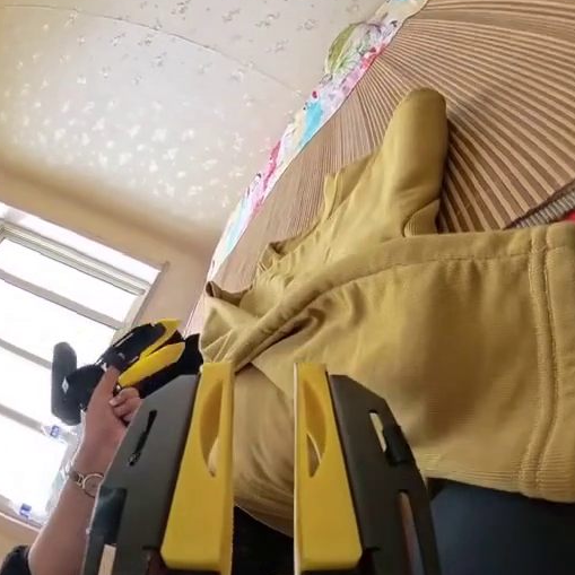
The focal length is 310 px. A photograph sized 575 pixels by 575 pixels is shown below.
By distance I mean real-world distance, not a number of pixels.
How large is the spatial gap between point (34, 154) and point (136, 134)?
0.955 metres

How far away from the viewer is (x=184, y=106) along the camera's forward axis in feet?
5.624

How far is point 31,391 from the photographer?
1.492 m

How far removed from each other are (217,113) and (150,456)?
2.018m

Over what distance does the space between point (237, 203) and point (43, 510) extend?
2328mm

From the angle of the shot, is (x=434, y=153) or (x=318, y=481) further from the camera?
(x=434, y=153)

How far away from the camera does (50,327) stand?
1805 millimetres

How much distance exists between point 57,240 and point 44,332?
0.807m

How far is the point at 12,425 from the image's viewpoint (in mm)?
1308

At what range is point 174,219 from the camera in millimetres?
2328

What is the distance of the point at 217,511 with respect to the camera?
0.183 ft

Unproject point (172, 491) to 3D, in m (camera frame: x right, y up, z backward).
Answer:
(-0.027, -0.046, -0.059)

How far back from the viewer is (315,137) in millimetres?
940

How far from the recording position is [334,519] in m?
0.056

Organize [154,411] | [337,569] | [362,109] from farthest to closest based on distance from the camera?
[362,109], [154,411], [337,569]

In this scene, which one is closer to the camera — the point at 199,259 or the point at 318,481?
the point at 318,481

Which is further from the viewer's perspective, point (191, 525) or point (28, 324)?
point (28, 324)

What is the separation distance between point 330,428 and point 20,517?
6.814 feet

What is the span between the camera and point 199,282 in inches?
92.39

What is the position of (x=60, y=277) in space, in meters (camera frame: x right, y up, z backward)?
(-1.731, 0.176, -2.064)

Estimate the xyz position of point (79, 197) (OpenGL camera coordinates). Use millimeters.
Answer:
(-1624, 825, -2201)

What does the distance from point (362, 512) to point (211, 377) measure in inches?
2.51

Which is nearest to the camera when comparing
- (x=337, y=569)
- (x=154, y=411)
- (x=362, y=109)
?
(x=337, y=569)
